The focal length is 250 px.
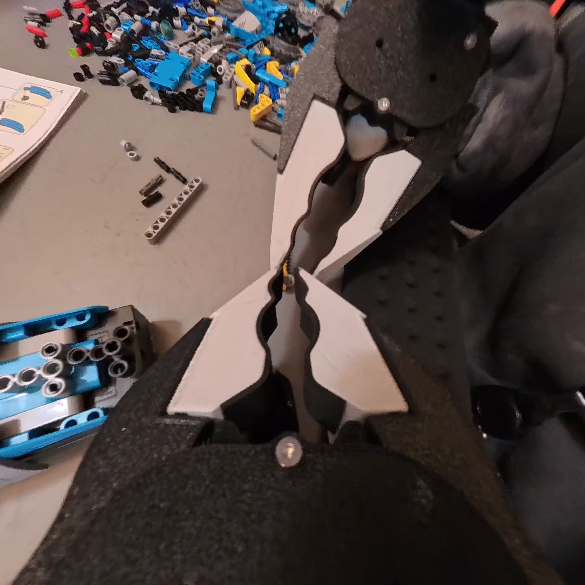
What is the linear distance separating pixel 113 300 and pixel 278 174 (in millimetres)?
136

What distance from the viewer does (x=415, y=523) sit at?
4.2 cm

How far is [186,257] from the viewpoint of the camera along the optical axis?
0.187 m

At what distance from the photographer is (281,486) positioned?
1.83 inches

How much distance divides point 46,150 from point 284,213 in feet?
0.690

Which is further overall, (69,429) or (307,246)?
(307,246)

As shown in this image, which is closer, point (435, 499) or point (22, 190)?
point (435, 499)

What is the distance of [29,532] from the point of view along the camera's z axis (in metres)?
0.116

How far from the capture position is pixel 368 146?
157mm

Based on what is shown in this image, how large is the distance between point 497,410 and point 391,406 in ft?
0.481

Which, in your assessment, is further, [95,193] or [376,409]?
[95,193]

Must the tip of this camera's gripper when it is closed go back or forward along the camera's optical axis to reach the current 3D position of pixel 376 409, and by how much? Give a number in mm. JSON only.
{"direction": "back", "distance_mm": 89}

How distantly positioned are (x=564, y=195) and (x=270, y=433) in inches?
9.37

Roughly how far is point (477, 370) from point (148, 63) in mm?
422

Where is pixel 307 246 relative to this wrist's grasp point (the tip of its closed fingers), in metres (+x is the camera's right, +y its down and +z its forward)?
(0.013, -0.025, 0.060)

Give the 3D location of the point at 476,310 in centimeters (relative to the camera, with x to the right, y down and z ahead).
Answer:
(15.2, 1.5, 20.2)

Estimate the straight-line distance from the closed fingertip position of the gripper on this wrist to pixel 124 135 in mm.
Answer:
206

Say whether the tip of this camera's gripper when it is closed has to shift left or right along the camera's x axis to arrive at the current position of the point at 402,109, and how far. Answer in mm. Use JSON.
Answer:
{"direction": "right", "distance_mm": 56}

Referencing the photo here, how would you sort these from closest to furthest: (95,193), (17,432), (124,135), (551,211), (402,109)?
(17,432) < (402,109) < (551,211) < (95,193) < (124,135)

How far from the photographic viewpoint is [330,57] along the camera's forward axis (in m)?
0.123

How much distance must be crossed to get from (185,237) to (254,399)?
16.2 centimetres

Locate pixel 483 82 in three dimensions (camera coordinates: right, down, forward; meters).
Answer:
(0.148, -0.162, 0.190)

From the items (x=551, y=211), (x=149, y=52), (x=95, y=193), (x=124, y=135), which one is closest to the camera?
(x=551, y=211)

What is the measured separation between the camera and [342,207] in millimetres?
237

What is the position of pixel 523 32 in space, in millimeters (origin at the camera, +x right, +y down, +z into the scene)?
(154, -173, 164)

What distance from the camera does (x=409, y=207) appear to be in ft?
0.463

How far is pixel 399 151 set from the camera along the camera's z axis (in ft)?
0.438
